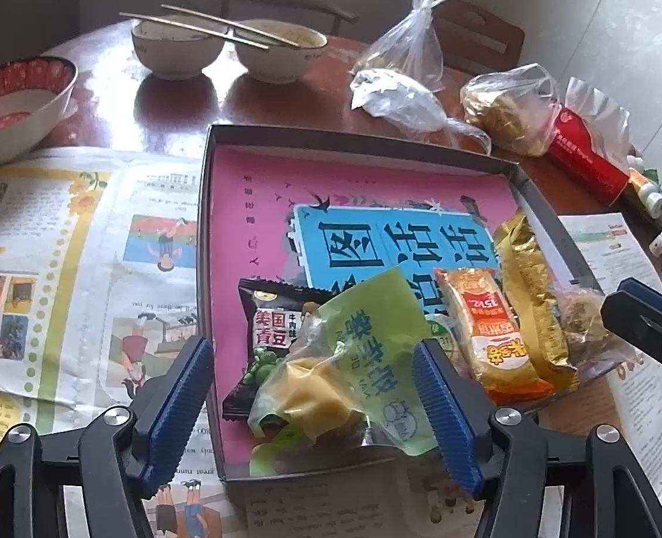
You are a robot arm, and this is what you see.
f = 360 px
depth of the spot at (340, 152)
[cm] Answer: 28.4cm
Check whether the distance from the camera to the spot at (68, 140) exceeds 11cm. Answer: Yes
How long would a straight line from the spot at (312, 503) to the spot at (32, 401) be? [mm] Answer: 149mm
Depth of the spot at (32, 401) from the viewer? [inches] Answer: 5.1in
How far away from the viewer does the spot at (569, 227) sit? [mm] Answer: 373mm
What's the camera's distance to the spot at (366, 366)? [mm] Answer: 147mm
